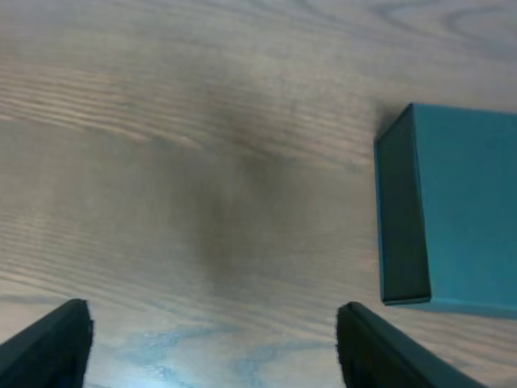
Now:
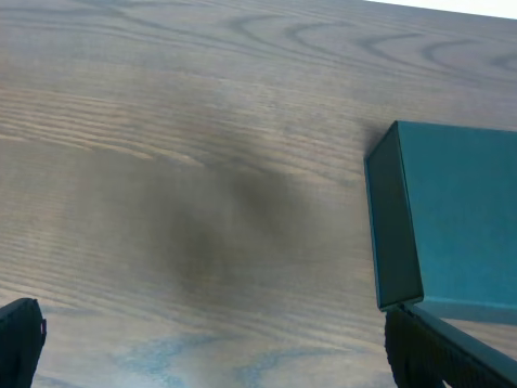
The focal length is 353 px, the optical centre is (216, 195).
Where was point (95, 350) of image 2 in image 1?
hidden
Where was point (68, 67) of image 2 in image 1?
[58, 38]
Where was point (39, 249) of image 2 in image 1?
[31, 237]
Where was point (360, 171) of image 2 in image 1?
[369, 155]
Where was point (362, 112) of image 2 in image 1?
[374, 89]
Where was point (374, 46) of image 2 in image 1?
[390, 14]
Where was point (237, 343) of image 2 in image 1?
[235, 335]
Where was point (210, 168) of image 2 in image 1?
[210, 151]
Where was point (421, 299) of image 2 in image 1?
[428, 299]
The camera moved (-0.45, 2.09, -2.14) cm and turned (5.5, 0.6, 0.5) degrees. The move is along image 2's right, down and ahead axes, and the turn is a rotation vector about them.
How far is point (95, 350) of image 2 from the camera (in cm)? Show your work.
Same point in image 1: hidden, so can't triangulate
Depth ~ 33.2 cm
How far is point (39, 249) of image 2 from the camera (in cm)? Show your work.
Same point in image 1: (31, 237)
Lens distortion: small
Without the rotation = (31, 237) rotated by (-5.5, -0.6, -0.5) degrees = (24, 274)
Parallax in y = 274 - 249 = 25 px
Pixels from centre = 274 - 195 = 79 px
Depth = (focal length * move down - pixels from centre * move ahead) / parallax = (353 * 2.09 - 79 * (-2.14)) / 25 = (737.77 - (-169.06)) / 25 = 906.83 / 25 = 36.3 cm
